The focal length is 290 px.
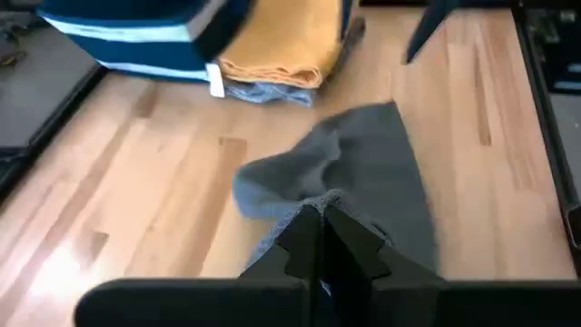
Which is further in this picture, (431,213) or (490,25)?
(490,25)

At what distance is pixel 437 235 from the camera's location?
13.11 inches

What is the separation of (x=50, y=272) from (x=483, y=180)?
55.6cm

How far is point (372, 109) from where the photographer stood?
42.5 centimetres

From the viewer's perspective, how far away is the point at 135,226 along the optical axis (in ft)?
1.273

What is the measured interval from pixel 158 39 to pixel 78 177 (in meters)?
0.243

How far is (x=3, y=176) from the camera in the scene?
0.447 m

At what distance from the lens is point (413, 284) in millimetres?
43

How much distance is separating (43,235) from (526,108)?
2.287ft

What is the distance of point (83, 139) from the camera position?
0.489 m

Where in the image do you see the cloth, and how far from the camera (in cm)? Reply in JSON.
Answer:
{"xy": [363, 173], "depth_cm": 36.8}

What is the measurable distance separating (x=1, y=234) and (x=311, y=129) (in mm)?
460

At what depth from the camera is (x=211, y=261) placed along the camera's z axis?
1.142 ft

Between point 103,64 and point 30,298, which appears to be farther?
point 103,64

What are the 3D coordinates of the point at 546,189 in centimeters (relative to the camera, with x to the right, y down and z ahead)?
(30.3, 2.7, 34.6)

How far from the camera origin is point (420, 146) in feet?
1.313

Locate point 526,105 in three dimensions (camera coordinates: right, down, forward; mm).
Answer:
(335, -87, 416)

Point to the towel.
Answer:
[313,202]
